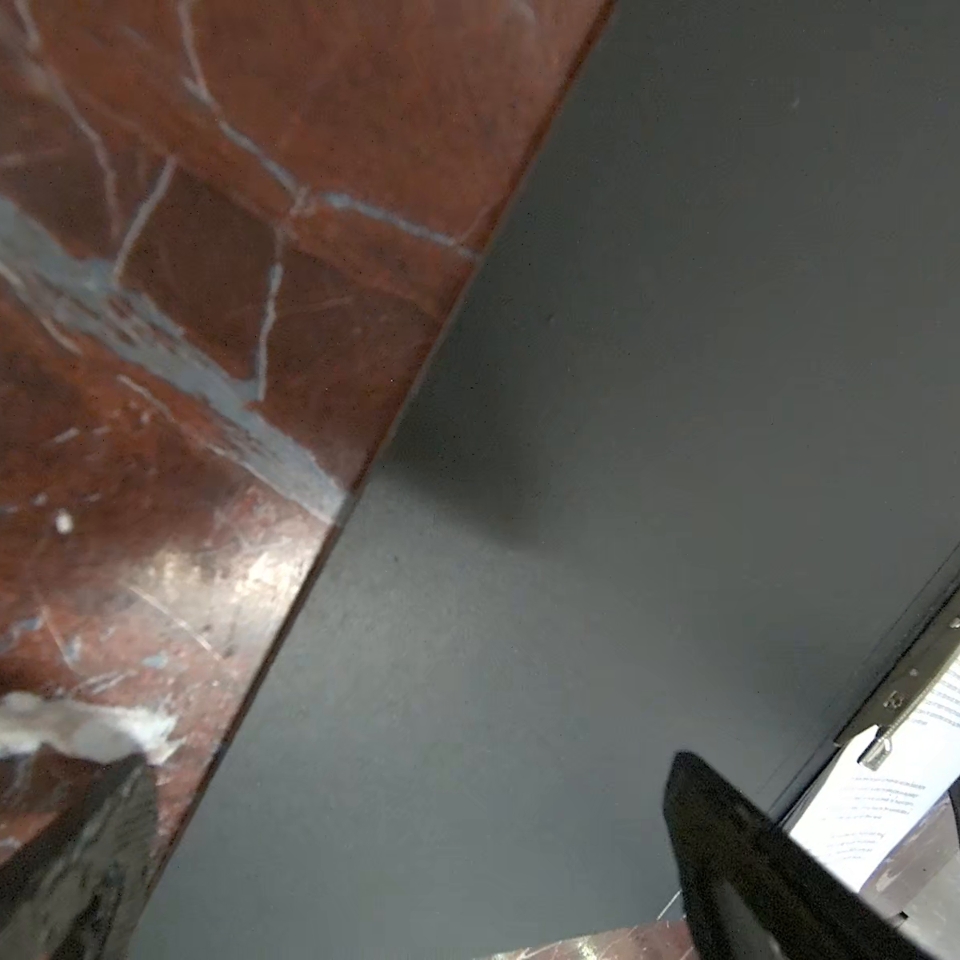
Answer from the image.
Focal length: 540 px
Prompt: Does the metal clip near (941,642) lie left or right of the jaws? Answer in a sentence.
Response: Measured against the claw, the metal clip near (941,642) lies right.

Prompt: Does the TCP fall short of the metal clip near (941,642) after 6.3 centimeters along its heading? Return a boolean.
Response: true

